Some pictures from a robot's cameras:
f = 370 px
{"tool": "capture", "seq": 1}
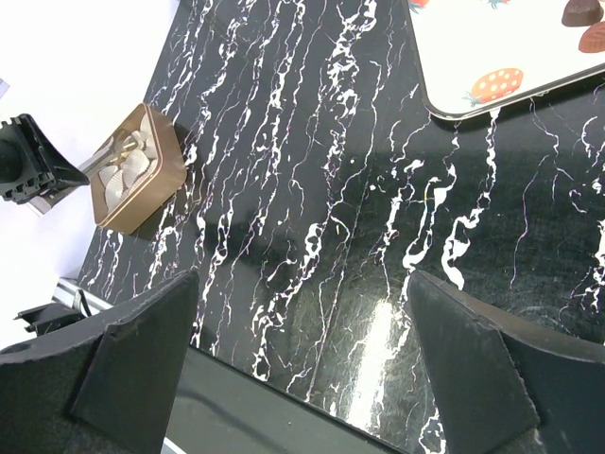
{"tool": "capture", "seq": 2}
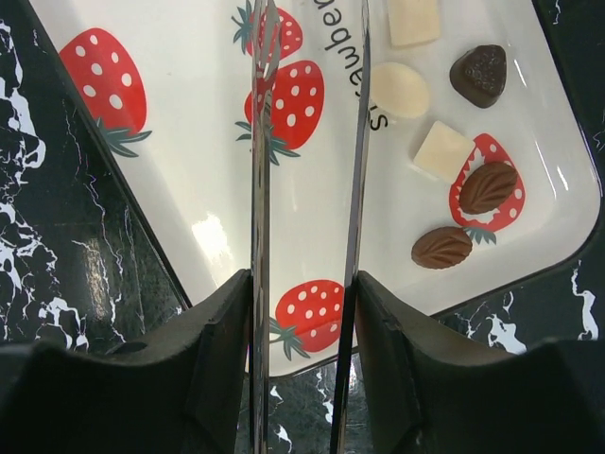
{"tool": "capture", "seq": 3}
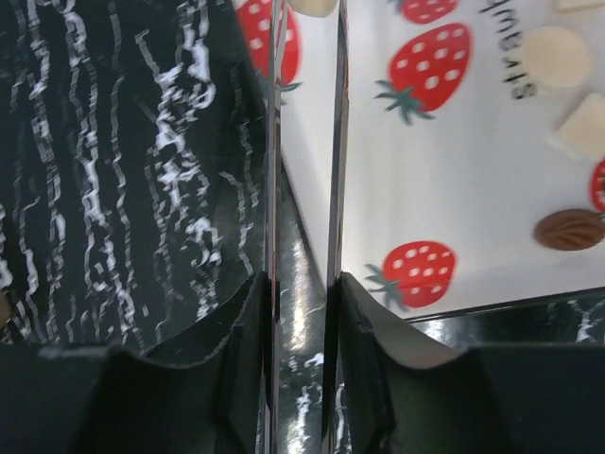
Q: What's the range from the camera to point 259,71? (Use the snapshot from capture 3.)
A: Maybe 0.266 metres.
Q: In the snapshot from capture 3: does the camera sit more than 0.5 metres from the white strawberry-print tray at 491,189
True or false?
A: False.
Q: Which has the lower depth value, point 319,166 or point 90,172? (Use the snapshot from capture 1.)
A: The closer one is point 319,166.
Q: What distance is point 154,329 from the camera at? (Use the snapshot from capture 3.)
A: Depth: 0.370 metres.
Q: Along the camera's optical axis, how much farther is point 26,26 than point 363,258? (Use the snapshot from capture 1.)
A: Roughly 0.256 metres farther from the camera.
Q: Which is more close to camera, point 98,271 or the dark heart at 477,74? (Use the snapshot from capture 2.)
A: The dark heart at 477,74 is nearer the lens.
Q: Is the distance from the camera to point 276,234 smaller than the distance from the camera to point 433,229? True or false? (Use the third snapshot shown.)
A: False.
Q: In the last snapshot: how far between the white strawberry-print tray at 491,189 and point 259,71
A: My estimate is 0.179 metres.
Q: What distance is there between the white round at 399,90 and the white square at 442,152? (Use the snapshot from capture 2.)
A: I'd say 0.045 metres.
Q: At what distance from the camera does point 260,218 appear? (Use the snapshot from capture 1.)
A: It's about 0.524 metres away.
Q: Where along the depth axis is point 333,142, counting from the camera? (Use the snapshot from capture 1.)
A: Roughly 0.491 metres from the viewpoint.
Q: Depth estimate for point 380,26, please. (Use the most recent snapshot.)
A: Point 380,26 sits about 0.240 metres away.
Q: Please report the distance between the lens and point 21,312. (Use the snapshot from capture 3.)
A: I'd say 0.446 metres.
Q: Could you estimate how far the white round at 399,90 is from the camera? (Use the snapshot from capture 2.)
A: Looks like 0.220 metres.
